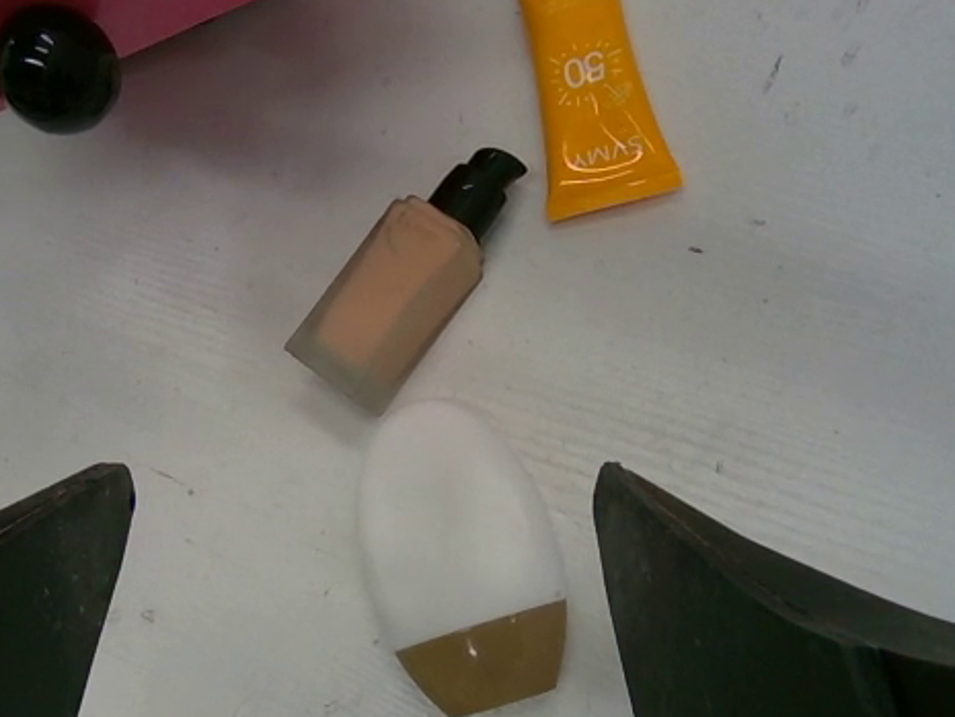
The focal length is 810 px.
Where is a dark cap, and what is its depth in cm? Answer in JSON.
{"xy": [469, 194], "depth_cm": 27.2}
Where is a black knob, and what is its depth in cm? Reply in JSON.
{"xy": [54, 60], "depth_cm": 19.1}
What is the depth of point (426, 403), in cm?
27.4
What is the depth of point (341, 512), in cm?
28.6
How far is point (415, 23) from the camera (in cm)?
32.3
